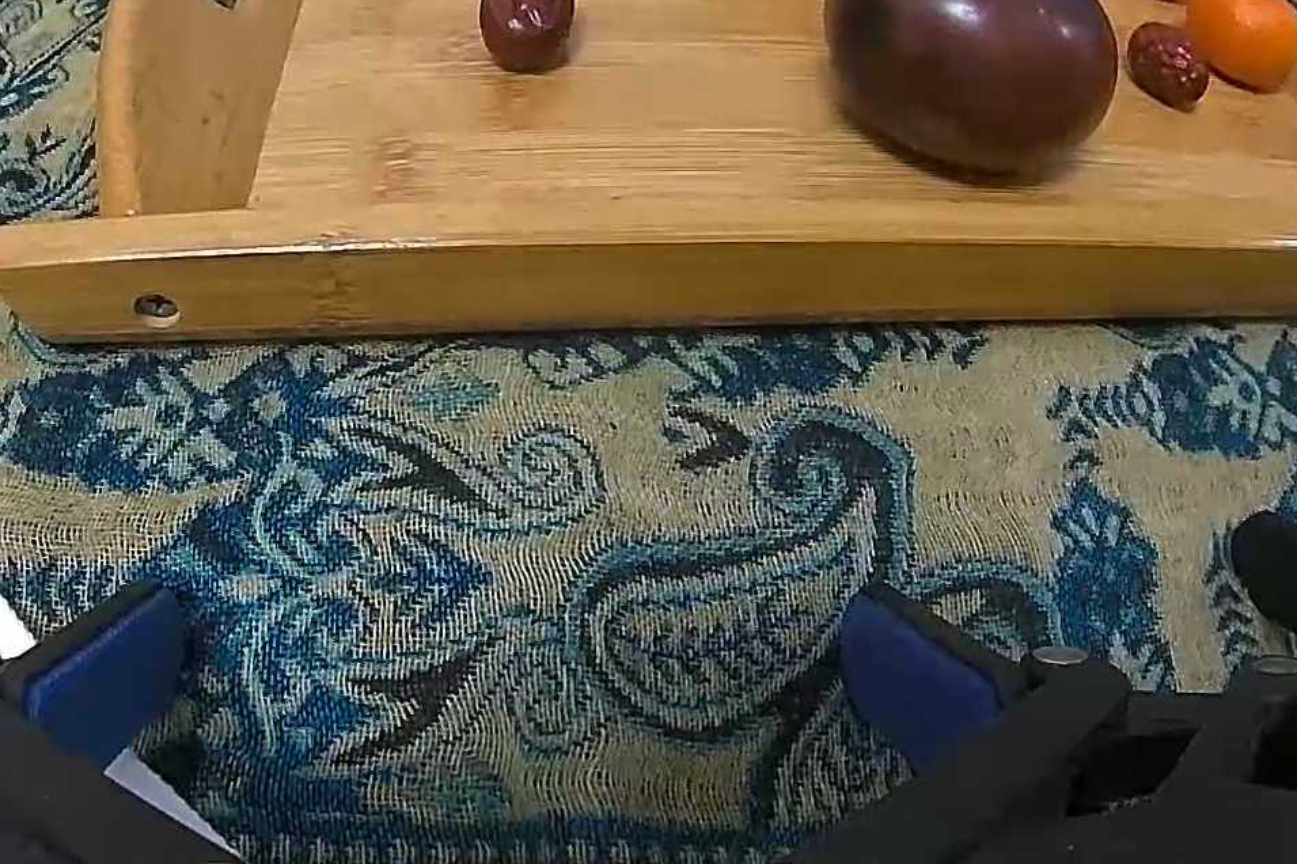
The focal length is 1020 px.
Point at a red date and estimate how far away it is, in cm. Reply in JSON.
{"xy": [526, 12], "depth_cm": 22.0}
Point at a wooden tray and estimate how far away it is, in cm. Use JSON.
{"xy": [315, 159], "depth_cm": 20.7}
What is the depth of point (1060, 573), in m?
0.158
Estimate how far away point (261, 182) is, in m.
0.203
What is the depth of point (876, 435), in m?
0.176
